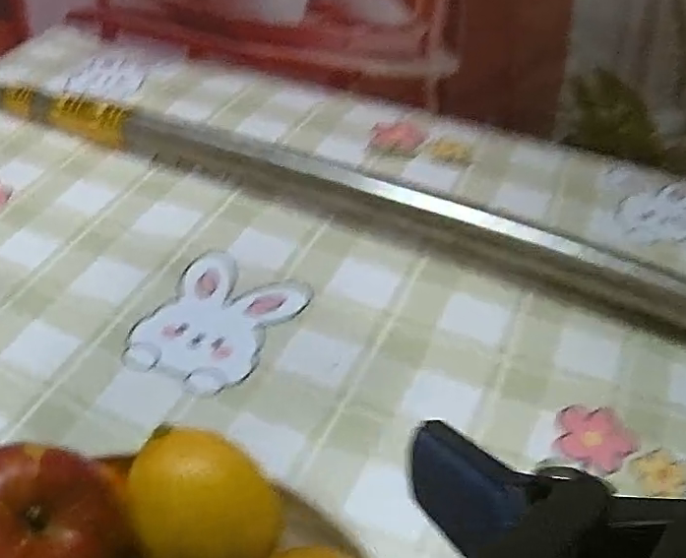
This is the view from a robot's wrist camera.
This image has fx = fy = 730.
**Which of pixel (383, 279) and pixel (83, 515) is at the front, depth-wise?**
pixel (83, 515)

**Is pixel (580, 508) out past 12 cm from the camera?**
no

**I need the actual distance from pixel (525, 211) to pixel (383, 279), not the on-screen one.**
12.2 cm

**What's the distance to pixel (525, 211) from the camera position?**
47.6 cm

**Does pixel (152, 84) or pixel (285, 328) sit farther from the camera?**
pixel (152, 84)

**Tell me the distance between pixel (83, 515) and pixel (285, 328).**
18.4 cm

